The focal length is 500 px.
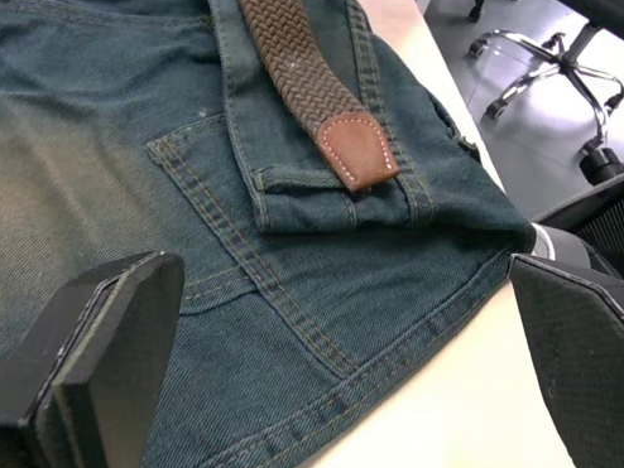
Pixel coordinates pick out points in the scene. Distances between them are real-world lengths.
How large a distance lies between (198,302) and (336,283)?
0.186ft

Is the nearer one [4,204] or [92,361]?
[92,361]

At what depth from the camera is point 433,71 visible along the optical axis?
0.339 meters

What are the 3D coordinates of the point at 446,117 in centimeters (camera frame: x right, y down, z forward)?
(7.3, -6.3, 27.0)

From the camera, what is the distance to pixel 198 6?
31.0cm

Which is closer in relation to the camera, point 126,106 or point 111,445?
point 111,445

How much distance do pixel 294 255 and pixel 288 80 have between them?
9.5 cm

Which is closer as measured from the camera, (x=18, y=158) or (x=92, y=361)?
(x=92, y=361)

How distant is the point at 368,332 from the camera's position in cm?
20.0

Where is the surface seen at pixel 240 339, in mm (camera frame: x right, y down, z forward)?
(-27, 40, 185)

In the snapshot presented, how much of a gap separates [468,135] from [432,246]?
0.330 ft

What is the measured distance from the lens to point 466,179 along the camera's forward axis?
0.787 feet

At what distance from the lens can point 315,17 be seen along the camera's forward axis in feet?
0.941

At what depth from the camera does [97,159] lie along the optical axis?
0.744 feet

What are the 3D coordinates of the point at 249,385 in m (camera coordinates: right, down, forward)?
(-0.022, 0.054, 0.177)

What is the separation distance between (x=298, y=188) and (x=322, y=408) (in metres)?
0.095

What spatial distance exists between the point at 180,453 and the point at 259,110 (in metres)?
0.161

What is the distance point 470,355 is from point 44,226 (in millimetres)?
188

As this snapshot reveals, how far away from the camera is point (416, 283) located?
0.719 feet

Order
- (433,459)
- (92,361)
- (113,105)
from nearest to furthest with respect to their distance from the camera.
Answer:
(92,361), (433,459), (113,105)

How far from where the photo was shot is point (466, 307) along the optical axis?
221 mm

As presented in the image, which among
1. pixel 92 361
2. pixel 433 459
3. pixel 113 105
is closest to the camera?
pixel 92 361

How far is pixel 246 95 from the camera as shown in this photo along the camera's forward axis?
0.254 meters
